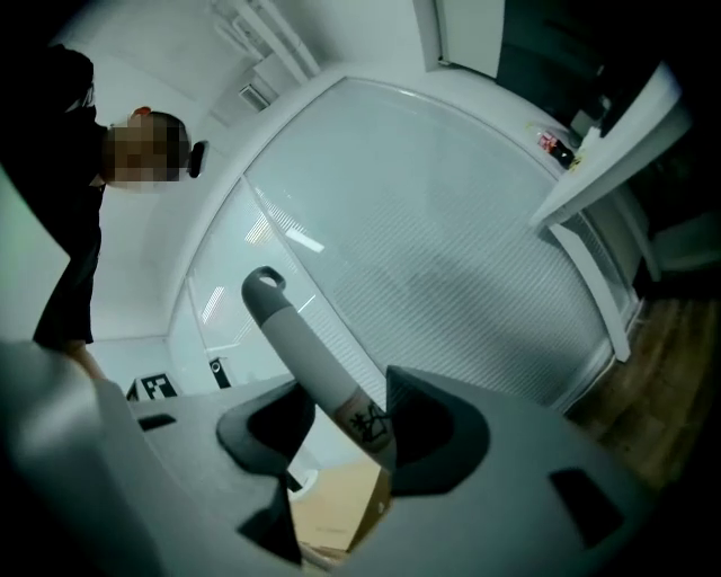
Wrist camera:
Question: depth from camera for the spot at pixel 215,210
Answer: 116 cm

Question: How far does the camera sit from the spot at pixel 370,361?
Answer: 66 cm

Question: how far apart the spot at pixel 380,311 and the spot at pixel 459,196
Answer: 57 cm

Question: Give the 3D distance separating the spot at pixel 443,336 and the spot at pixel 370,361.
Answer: 31 cm

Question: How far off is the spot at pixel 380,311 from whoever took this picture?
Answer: 67 cm

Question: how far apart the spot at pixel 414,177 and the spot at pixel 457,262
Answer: 41 cm

